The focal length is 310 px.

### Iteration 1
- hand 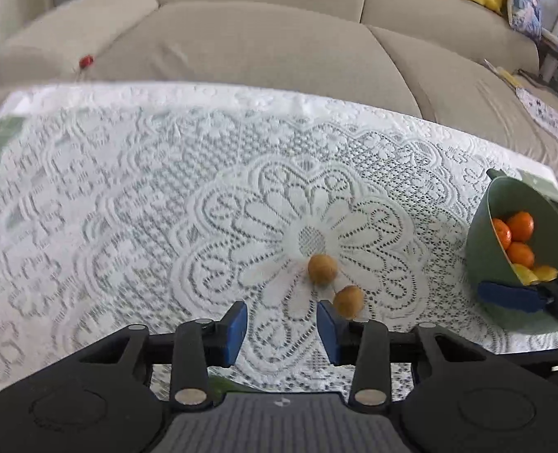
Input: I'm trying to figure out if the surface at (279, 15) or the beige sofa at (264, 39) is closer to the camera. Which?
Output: The beige sofa at (264, 39).
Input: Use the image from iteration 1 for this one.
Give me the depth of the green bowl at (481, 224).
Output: 256 mm.

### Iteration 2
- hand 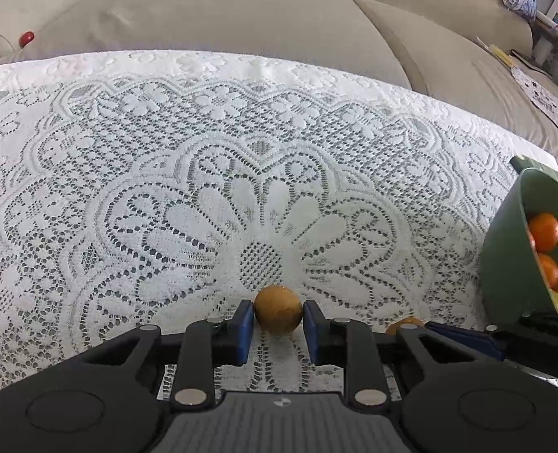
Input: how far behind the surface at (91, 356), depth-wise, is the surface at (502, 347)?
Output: 50 mm.
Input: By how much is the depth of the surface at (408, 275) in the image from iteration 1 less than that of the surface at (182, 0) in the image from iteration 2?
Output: 147 mm.
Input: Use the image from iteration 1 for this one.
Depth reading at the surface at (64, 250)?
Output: 243 mm.
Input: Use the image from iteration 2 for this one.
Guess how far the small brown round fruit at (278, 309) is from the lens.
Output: 148 mm.
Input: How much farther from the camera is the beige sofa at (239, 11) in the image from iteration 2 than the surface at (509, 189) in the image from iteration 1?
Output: 137 mm.
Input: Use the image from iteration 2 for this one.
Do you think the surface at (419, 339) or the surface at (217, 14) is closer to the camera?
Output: The surface at (419, 339).
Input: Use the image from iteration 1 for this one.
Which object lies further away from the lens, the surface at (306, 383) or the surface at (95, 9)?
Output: The surface at (95, 9).
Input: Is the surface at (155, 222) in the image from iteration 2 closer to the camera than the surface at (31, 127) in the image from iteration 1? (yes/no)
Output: Yes.
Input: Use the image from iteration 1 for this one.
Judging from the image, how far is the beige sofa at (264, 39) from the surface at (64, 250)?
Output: 585 mm.
